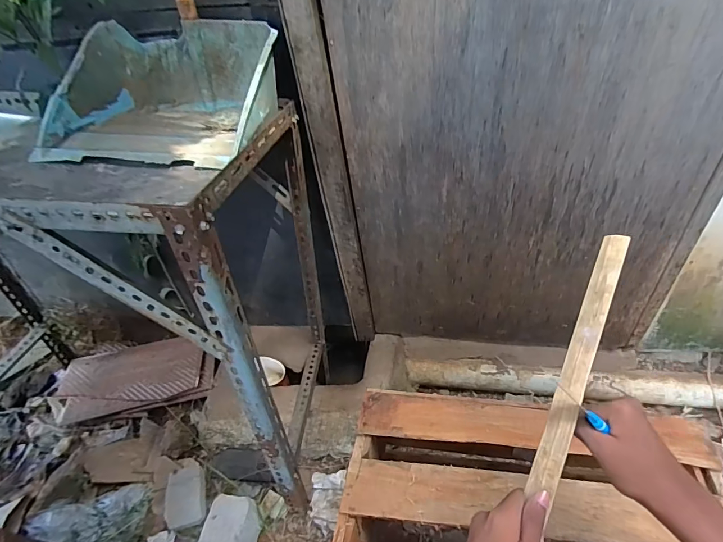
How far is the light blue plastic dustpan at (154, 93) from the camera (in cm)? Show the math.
Edges: (45, 107), (278, 106)
True size ≈ 34.9 cm
Apparent size = √((278 − 45)² + (107 − 106)²) = 233 px
Focal length ≈ 400 px
Distance = focal length × true size / apparent size = 400 × 34.9 / 233 = 59.9 cm
